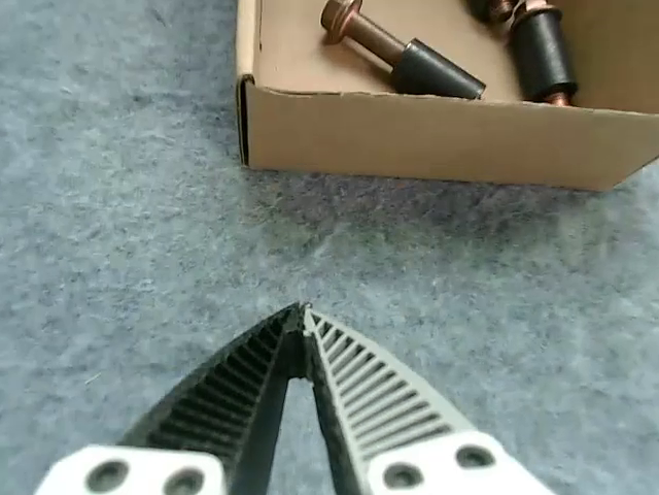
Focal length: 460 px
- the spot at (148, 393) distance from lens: 14.4 centimetres.
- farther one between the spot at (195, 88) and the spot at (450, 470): The spot at (195, 88).
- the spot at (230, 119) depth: 18.0 centimetres.
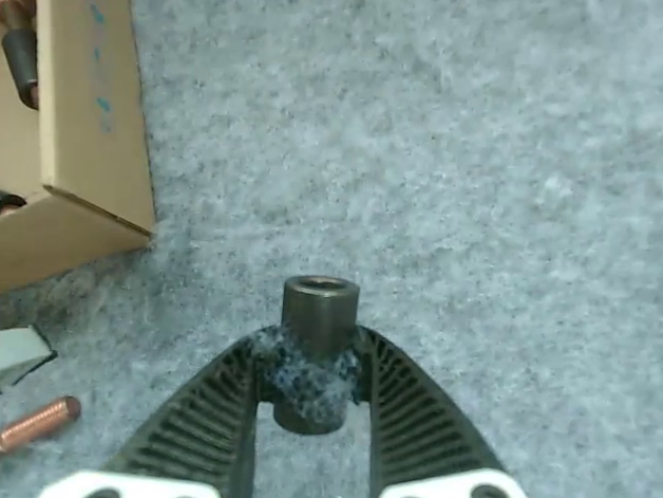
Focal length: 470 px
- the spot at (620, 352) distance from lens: 13.9 centimetres.
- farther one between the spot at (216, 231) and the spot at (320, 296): The spot at (216, 231).
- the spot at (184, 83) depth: 21.2 centimetres.
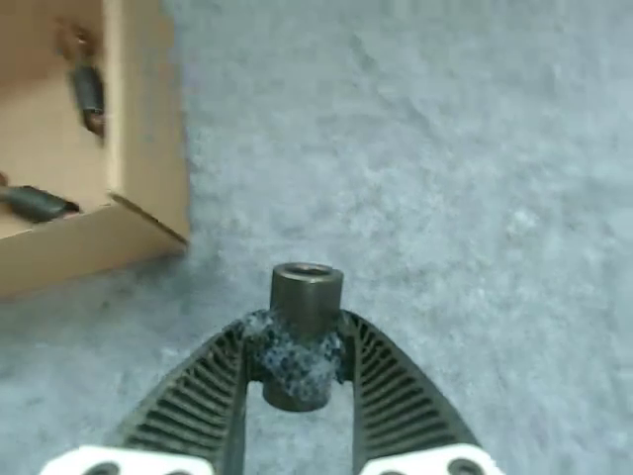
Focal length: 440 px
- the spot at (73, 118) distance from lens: 26.3 centimetres.
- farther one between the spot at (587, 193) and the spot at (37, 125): The spot at (37, 125).
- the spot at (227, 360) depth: 10.2 centimetres.
